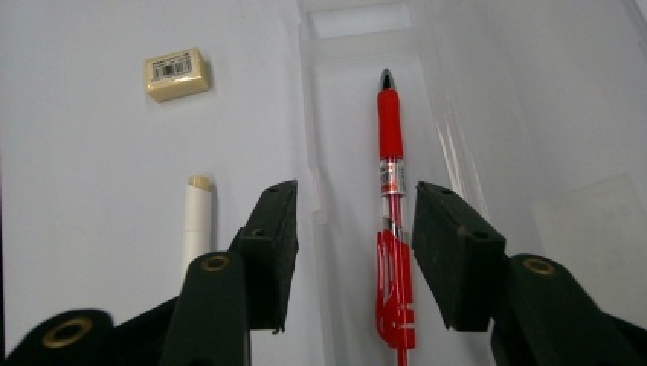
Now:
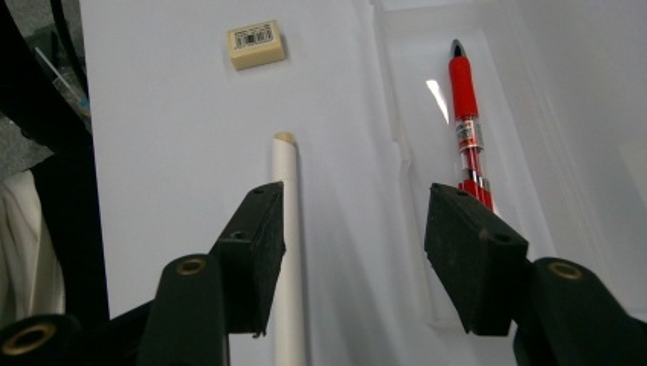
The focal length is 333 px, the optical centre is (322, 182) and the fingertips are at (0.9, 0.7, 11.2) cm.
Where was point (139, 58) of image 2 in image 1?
[54, 89]
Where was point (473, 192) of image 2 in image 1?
[391, 244]
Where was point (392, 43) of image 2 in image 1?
[323, 71]
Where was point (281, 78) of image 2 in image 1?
[203, 112]
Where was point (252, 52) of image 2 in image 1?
[170, 84]
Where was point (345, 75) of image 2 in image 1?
[270, 108]
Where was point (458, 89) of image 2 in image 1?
[384, 126]
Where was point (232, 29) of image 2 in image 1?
[150, 59]
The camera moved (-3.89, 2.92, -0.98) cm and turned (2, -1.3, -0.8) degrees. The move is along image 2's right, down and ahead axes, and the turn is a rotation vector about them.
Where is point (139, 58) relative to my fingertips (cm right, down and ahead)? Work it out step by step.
In image 1: (54, 89)
Lens distortion: small
With the camera's turn undone = (54, 89) rotated by (-2, 1.3, 0.8) degrees = (70, 99)
Shift in x = 70 - 139 = -69 px
Pixels from centre = 70 - 322 = -252 px
Depth = (focal length * move right - pixels from centre * move ahead) / shift = (333 * (-3.89) - (-252) * (-0.98)) / (-69) = (-1295.37 - 246.96) / (-69) = -1542.33 / (-69) = 22.4 cm
Right of the camera ~ -12.4 cm
Down from the camera ~ -8.5 cm
From the fingertips = (right, down, depth) - fingertips = (-12.4, -8.5, 22.4) - (0.9, 0.7, 11.2) = (-13.3, -9.2, 11.2) cm
Between the fingers? no
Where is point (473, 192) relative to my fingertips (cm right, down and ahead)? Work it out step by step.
In image 1: (391, 244)
Lens distortion: small
With the camera's turn undone = (391, 244) rotated by (-2, 1.3, 0.8) degrees = (398, 257)
Shift in x = 398 - 473 = -75 px
Pixels from centre = 398 - 322 = 76 px
Depth = (focal length * move right - pixels from centre * move ahead) / shift = (333 * (-3.89) - 76 * (-0.98)) / (-75) = (-1295.37 - (-74.48)) / (-75) = -1220.89 / (-75) = 16.3 cm
Right of the camera = (x - centre x) * depth / focal length = (473 - 322) * 16.3 / 333 = 7.4 cm
Down from the camera = (y - centre y) * depth / focal length = (192 - 182) * 16.3 / 333 = 0.5 cm
From the fingertips = (right, down, depth) - fingertips = (7.4, 0.5, 16.3) - (0.9, 0.7, 11.2) = (6.5, -0.2, 5.1) cm
Between the fingers? no
